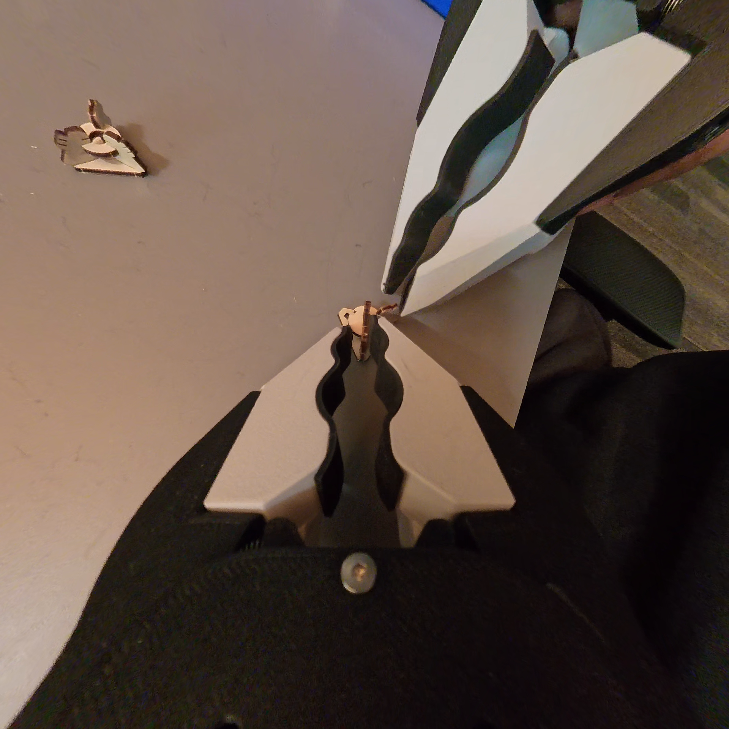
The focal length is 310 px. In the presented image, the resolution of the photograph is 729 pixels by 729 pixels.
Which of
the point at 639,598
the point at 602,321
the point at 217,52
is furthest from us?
the point at 602,321

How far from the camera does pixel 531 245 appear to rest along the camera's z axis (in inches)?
4.04

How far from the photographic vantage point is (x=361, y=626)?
0.044 metres

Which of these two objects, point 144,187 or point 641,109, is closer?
point 641,109

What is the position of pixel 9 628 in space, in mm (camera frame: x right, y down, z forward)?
(-116, 86, 100)

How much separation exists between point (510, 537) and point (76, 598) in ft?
0.474

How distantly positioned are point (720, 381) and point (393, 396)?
19.3 cm

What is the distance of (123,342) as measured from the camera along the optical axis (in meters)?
0.130

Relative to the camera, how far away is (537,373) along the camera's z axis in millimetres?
244

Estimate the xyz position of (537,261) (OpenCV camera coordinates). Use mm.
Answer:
(120, -71, 212)

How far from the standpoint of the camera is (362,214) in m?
0.182

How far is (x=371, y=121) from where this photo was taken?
0.666 feet

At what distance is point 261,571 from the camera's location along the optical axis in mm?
50

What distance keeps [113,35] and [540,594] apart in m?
0.296

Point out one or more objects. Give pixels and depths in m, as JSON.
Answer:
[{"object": "grey tabletop", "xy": [197, 256], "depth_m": 0.149}]

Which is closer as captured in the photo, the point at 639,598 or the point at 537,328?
the point at 639,598

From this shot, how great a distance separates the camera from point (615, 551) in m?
0.146

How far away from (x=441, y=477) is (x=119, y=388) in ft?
0.433
